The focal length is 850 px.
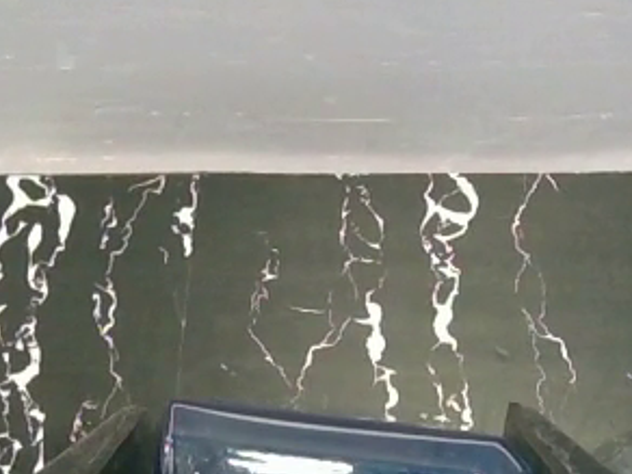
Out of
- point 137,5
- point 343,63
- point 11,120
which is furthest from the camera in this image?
point 11,120

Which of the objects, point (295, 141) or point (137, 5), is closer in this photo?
point (137, 5)

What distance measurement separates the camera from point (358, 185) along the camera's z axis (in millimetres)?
436

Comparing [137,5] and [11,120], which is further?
[11,120]

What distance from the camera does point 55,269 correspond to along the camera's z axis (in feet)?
1.421

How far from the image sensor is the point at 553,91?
15.16 inches

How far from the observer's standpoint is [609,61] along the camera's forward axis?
0.365m

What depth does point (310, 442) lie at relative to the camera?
125 mm

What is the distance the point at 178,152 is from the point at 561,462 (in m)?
0.354

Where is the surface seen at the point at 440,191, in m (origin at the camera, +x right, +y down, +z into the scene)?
(0.063, -0.022, 0.431)

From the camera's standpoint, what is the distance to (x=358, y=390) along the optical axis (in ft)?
1.298

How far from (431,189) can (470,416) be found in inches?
4.60

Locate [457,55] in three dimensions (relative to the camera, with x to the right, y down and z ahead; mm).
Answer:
(60, -76, 365)

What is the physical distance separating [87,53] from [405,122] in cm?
14.7

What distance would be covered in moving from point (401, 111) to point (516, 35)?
2.77 inches

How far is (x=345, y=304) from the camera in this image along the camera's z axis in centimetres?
41.2

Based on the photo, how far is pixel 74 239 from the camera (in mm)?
439

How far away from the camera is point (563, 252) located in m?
0.413

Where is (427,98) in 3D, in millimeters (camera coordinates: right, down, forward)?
(51, -63, 394)

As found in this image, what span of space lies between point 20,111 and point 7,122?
0.044 feet

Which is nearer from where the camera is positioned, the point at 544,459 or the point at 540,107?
the point at 544,459

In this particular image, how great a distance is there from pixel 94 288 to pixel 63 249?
0.028 meters

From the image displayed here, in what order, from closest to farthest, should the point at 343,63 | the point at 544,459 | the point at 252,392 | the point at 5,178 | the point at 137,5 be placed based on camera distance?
the point at 544,459 < the point at 137,5 < the point at 343,63 < the point at 252,392 < the point at 5,178
